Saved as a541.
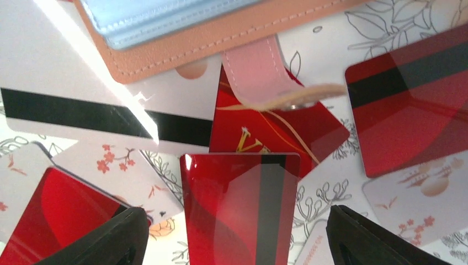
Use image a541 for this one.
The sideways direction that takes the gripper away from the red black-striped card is left.
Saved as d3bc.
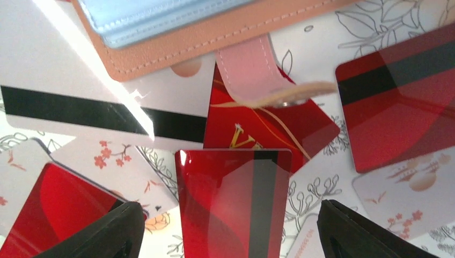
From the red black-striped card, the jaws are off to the left as seen in the photo.
